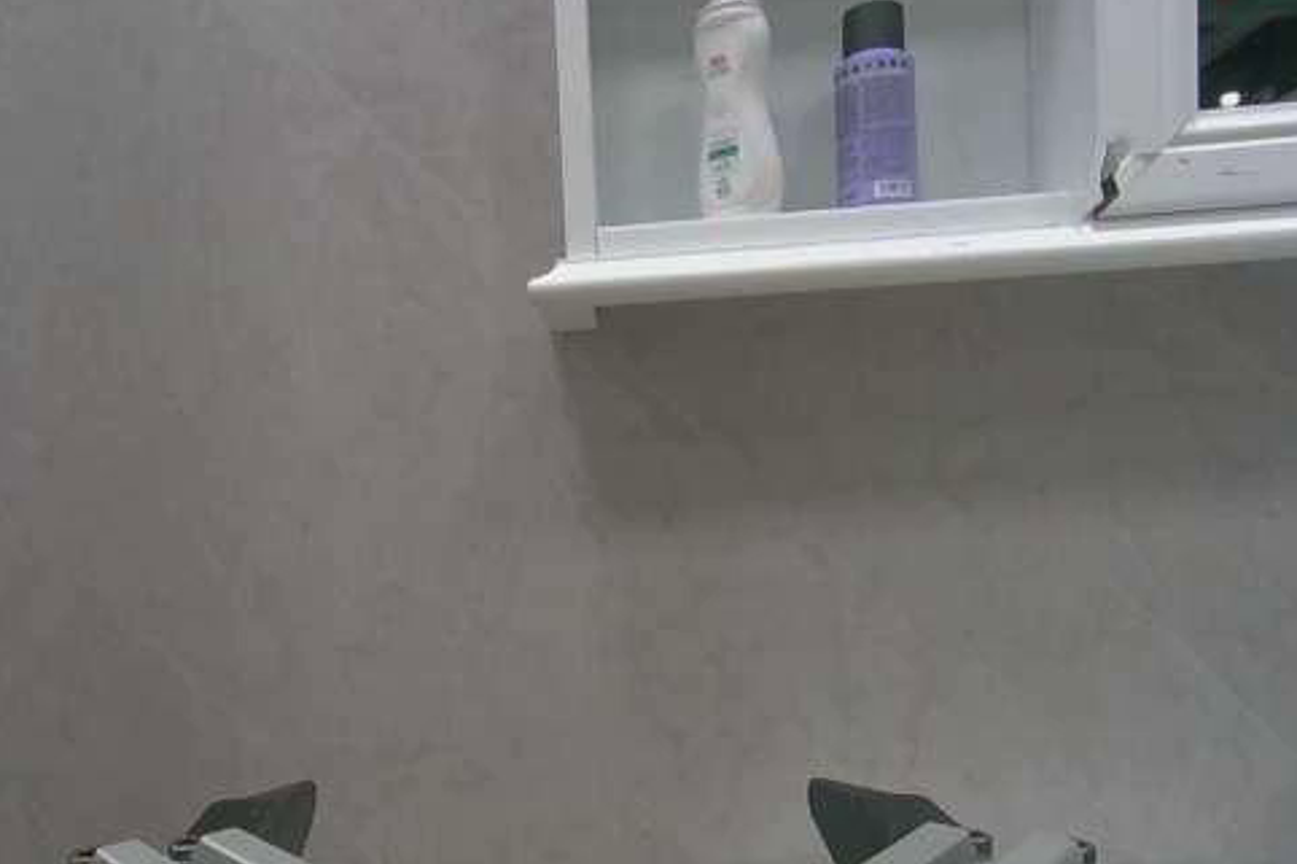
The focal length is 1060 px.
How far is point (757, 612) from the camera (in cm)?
68.3
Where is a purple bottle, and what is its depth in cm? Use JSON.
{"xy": [873, 74], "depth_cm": 58.7}
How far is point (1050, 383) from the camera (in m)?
0.649
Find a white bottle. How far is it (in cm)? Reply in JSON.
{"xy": [741, 178], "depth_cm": 58.0}
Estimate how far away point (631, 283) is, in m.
0.558
